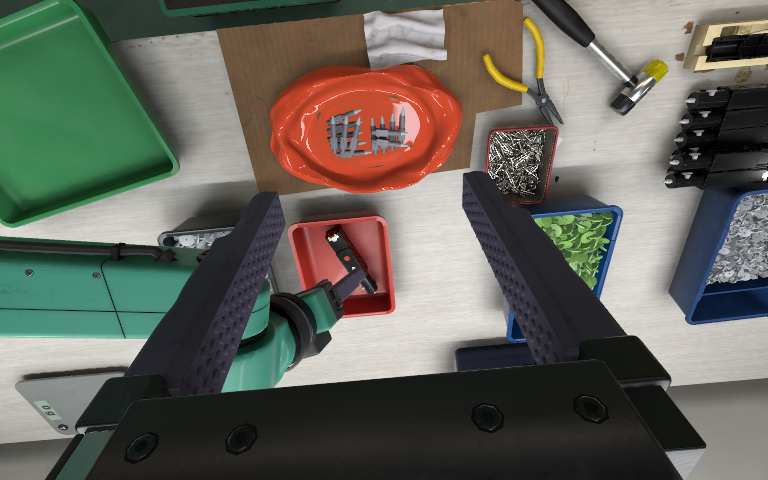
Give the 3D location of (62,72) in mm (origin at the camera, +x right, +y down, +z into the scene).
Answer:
(-372, -194, 430)

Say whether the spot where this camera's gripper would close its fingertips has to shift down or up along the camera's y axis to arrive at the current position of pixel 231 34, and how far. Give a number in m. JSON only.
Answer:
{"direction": "up", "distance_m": 0.211}

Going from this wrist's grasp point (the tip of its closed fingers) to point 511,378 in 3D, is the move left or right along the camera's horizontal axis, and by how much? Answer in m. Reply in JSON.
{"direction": "right", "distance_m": 0.026}

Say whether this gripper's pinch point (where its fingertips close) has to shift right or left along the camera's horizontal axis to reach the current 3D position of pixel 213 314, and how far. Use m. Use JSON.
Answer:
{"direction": "left", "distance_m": 0.039}

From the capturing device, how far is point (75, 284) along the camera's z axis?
0.716 ft

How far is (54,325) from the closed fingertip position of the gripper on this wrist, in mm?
210

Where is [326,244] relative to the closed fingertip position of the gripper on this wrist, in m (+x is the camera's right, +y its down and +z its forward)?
(-0.082, 0.025, 0.398)

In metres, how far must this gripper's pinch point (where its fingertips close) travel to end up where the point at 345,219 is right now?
0.34

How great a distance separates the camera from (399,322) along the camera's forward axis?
659 mm

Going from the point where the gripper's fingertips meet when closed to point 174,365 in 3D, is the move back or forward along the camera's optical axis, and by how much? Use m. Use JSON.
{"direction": "back", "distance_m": 0.084}

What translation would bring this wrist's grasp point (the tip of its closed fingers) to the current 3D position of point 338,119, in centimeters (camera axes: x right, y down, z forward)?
(-5.1, -13.1, 29.5)

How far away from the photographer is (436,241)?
573mm

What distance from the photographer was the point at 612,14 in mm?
421

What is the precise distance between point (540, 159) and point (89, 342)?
80.4 centimetres

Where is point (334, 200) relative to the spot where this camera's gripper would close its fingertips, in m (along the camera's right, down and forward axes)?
(-0.065, -0.038, 0.363)

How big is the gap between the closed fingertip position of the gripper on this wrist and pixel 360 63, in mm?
329

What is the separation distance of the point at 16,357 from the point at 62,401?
0.380ft

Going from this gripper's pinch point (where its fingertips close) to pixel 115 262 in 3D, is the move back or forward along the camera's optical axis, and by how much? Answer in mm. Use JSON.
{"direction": "forward", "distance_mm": 57}

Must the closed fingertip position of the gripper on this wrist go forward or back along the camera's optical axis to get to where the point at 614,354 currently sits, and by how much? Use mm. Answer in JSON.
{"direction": "back", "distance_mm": 94}

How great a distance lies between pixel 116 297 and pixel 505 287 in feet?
0.75
